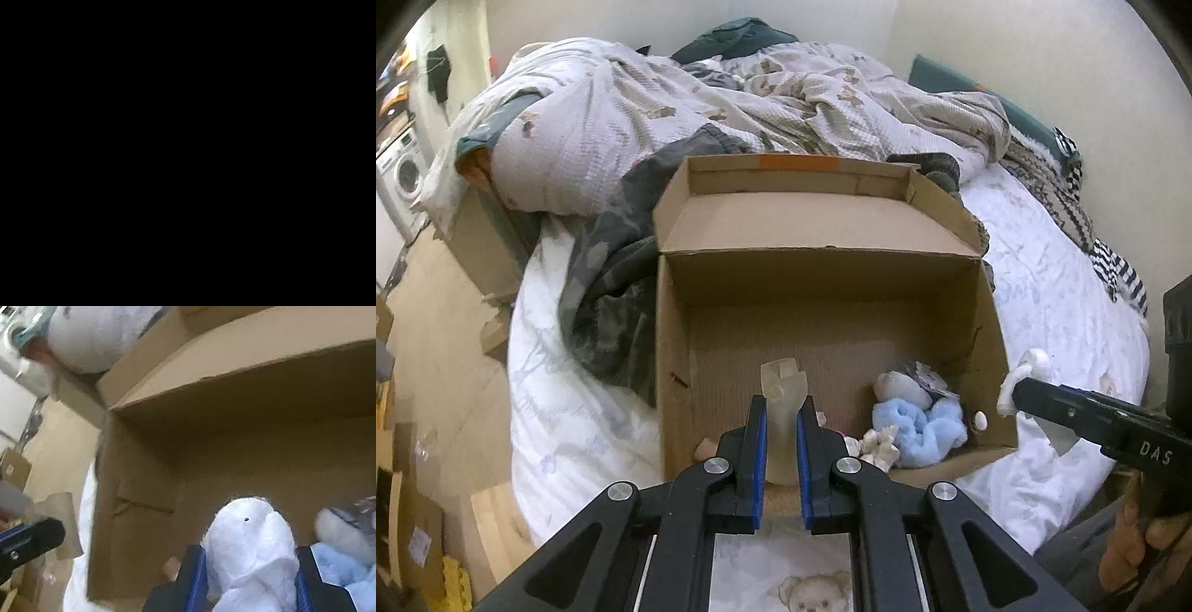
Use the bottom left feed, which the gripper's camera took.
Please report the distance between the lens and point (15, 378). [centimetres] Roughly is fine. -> The camera is separated from point (15, 378) by 274 centimetres.
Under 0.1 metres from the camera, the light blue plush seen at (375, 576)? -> No
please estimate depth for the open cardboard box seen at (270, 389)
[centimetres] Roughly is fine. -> The open cardboard box seen at (270, 389) appears at a camera distance of 26 centimetres.
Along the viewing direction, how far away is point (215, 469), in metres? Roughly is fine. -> The distance between the lens and point (215, 469) is 0.37 metres.
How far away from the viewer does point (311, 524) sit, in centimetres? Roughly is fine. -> Seen from the camera, point (311, 524) lies at a depth of 28 centimetres.
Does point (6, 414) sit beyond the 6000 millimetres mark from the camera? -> No
